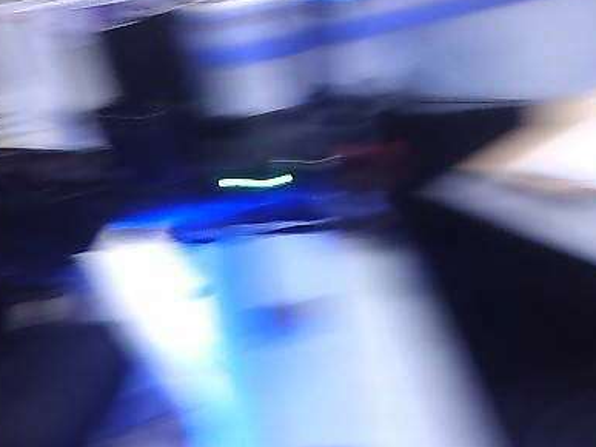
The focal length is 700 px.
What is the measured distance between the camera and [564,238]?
0.991 ft

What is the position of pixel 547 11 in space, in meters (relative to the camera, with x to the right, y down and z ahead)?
(0.251, -0.213, 0.714)

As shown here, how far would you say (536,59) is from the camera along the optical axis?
0.73 m

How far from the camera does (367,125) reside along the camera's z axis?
32.7cm

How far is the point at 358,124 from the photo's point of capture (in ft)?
1.06

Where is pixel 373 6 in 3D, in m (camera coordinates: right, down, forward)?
(0.066, -0.188, 0.619)

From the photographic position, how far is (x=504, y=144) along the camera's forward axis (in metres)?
0.34

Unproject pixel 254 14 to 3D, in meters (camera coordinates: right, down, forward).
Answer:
(-0.035, -0.168, 0.573)

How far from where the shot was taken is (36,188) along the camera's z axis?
1.315ft

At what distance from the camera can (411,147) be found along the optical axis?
0.34m

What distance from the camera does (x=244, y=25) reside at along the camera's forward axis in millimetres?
572

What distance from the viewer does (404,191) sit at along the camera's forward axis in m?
0.34
